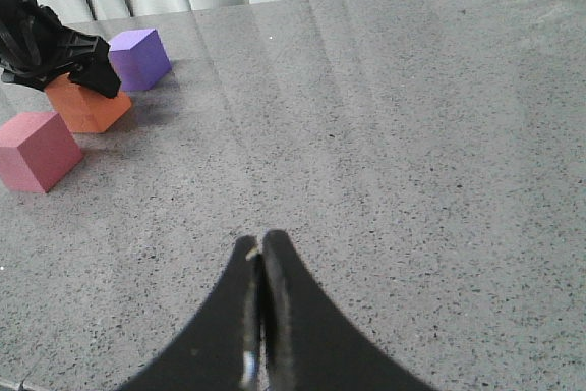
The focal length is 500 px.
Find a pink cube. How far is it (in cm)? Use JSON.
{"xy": [33, 151], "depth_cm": 47.9}
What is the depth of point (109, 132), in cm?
56.5
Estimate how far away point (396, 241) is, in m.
0.332
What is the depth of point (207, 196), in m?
0.427
